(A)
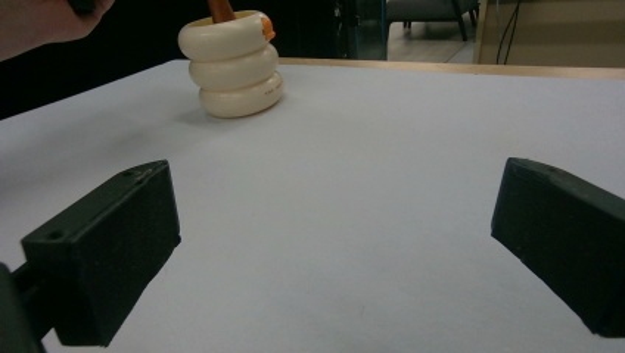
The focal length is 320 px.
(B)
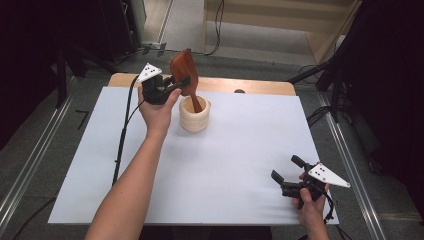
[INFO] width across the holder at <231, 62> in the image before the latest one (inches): 3.9
